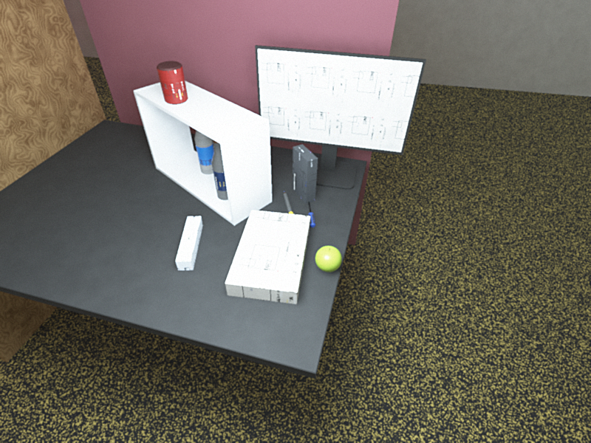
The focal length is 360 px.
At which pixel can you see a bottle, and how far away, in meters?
(205, 152), 1.298 meters

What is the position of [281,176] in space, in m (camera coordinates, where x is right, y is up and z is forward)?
(-0.055, 0.174, 1.383)

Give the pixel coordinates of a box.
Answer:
(189,244)

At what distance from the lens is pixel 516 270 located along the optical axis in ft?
6.044

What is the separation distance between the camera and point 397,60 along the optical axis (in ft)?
3.528

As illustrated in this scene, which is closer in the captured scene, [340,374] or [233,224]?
[233,224]

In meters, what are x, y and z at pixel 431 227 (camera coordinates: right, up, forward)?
(0.782, -0.032, 2.075)

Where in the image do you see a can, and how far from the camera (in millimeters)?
(172, 82), 1079 millimeters

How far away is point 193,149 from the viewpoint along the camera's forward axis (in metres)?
1.484

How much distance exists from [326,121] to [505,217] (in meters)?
1.484

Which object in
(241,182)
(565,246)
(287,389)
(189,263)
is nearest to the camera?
(189,263)

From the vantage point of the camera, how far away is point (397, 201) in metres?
2.241

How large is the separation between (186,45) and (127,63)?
1.080 ft

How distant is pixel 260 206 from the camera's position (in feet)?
4.038

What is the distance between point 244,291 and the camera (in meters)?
0.946

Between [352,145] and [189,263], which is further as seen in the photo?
[352,145]

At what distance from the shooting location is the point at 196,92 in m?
1.200

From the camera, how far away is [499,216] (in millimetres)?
2151

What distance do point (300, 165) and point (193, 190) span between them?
0.398 metres

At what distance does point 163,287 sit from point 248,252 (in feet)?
0.815
